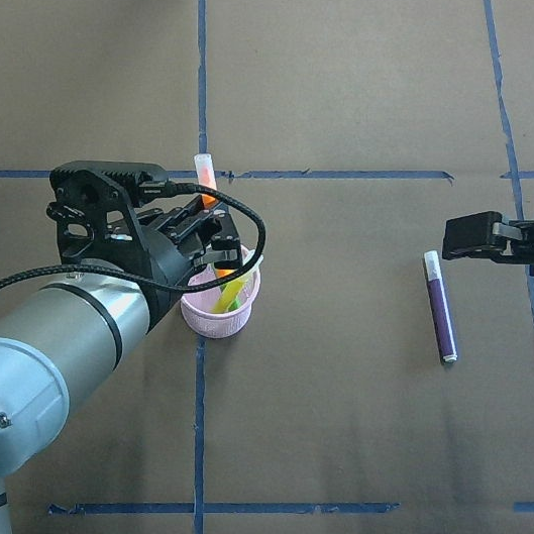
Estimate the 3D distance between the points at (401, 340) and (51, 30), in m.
0.624
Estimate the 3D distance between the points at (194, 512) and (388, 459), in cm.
21.9
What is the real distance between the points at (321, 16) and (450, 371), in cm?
51.4
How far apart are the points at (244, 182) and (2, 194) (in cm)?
30.5
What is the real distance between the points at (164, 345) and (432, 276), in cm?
33.0
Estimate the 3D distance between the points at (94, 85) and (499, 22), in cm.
56.7
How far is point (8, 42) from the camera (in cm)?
96.9
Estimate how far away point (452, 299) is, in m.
0.839
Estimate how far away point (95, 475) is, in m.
0.765
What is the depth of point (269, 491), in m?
0.764
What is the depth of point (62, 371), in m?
0.417
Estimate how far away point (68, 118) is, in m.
0.928
